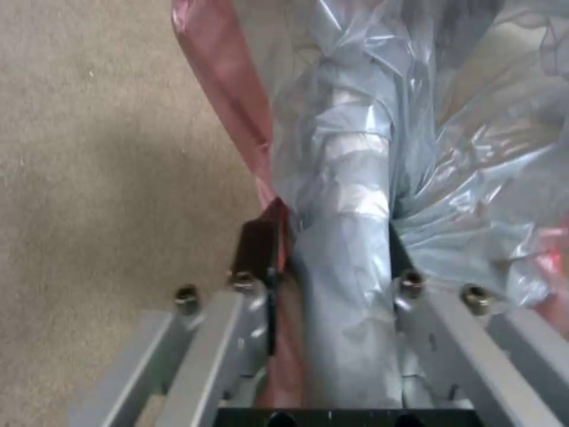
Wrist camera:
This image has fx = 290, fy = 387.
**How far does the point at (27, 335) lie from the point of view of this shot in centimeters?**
approximately 25.8 centimeters

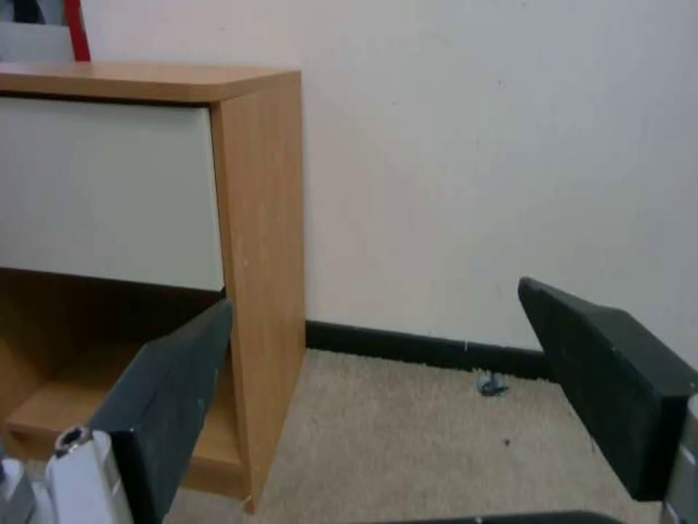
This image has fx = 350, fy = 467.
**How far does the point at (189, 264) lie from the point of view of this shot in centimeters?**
approximately 40.2 centimeters

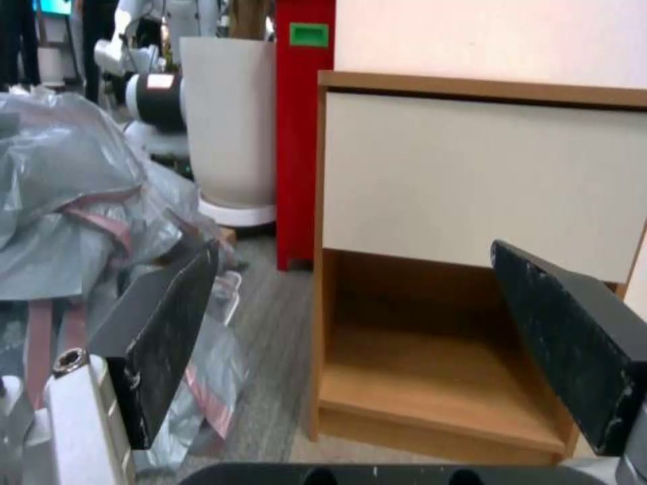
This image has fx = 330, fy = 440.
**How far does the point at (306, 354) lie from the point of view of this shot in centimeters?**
approximately 73.1 centimeters

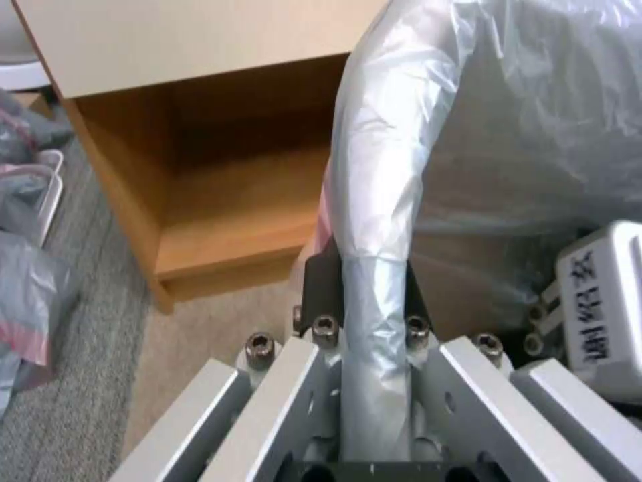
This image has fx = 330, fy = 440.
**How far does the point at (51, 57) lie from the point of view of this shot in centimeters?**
approximately 27.9 centimeters

